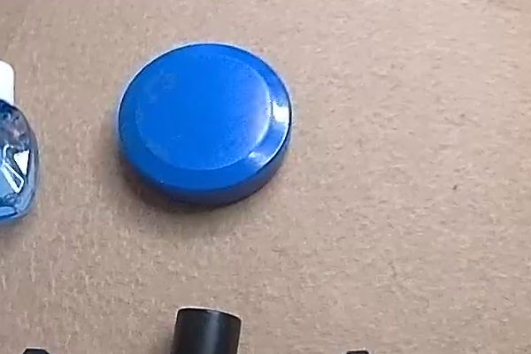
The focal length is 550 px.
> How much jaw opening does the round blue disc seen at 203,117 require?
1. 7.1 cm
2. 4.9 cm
2.
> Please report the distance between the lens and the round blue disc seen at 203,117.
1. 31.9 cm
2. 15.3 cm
2.
